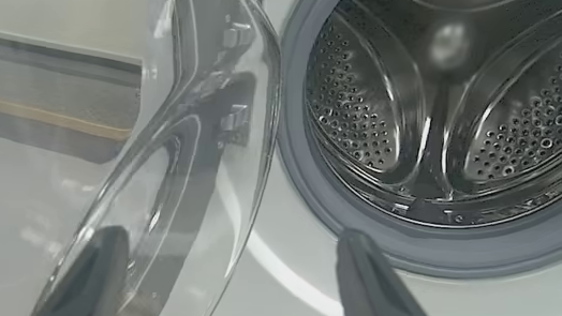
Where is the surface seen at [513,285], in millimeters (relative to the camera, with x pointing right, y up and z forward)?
(236, -130, 527)

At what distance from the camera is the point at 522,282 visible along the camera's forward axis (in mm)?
523

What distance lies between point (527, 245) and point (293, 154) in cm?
24.4

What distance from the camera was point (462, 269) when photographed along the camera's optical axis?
21.08 inches

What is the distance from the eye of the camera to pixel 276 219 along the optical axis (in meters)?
0.57

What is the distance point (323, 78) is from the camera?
51.6 cm

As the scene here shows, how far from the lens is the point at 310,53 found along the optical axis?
0.50 m

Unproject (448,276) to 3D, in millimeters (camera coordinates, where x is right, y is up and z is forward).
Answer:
(176, -126, 544)

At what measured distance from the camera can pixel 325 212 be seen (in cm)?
54.7

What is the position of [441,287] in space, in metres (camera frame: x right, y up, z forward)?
(0.170, -0.138, 0.548)

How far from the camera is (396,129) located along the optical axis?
53.2cm

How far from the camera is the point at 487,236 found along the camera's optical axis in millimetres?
525

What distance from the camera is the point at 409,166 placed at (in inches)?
21.01
